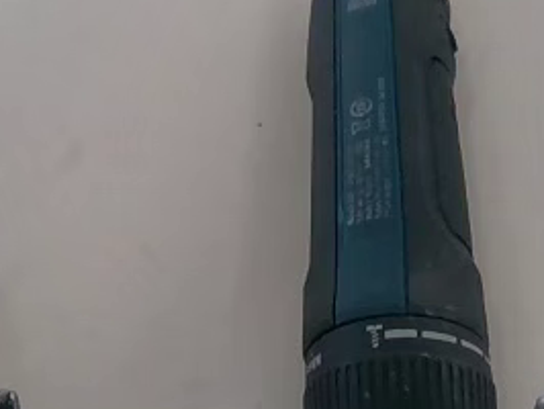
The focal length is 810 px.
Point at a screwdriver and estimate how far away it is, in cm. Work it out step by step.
Position in the image: (399, 403)
Endpoints: (305, 378), (488, 363)
Apparent size = √((488 - 305)² + (378 - 363)²) = 184 px
Actual size ≈ 3.5 cm
Depth = focal length × actual size / apparent size = 810 × 3.5 / 184 = 15.4 cm
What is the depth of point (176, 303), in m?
0.194
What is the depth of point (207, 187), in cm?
21.1
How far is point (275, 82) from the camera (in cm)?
22.8
